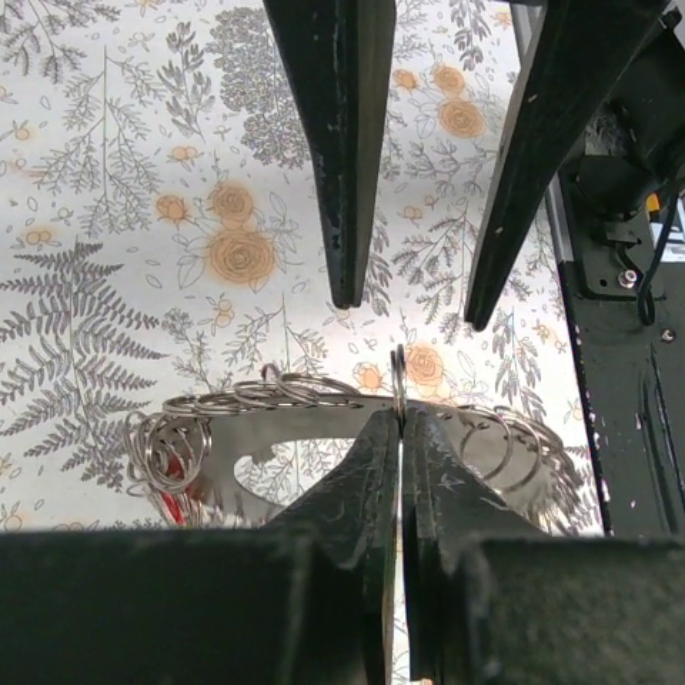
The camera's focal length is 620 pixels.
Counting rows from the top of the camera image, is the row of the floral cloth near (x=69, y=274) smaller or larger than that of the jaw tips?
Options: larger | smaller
smaller
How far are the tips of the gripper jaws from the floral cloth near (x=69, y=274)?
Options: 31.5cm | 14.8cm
31.5cm
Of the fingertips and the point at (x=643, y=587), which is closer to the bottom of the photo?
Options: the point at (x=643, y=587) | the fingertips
the point at (x=643, y=587)
